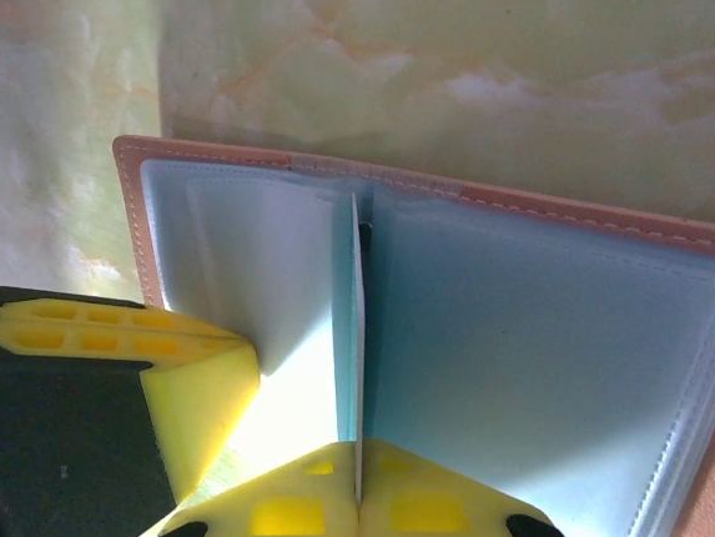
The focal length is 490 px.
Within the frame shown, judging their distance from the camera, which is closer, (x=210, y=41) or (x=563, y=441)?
(x=563, y=441)

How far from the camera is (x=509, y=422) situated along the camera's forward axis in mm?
103

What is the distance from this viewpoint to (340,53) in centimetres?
10.0

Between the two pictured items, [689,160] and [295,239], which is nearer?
[689,160]

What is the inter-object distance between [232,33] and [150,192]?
5.4cm

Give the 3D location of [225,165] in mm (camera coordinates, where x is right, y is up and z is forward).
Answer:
(-33, 26, 122)

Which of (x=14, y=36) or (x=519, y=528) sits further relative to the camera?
(x=14, y=36)

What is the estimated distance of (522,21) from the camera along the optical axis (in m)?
0.081

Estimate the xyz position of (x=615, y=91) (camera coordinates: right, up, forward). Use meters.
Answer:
(0.040, 0.028, 0.077)

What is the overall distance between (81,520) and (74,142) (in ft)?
0.405

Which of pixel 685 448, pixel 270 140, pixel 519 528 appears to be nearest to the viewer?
pixel 519 528

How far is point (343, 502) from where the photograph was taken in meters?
0.067

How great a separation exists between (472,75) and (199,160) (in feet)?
0.245

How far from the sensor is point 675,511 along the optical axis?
0.298ft

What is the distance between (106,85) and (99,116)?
0.46 inches

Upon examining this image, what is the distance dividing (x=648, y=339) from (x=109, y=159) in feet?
0.517

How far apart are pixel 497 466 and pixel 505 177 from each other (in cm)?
6.4

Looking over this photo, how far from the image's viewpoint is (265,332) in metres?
0.135

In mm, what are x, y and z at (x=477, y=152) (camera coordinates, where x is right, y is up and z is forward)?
(22, 22, 91)

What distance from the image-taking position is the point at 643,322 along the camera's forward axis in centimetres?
8.3

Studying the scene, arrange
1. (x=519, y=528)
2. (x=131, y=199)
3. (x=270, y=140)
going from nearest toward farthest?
(x=519, y=528) < (x=270, y=140) < (x=131, y=199)

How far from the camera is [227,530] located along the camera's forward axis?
0.061 meters

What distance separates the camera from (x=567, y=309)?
0.089 metres
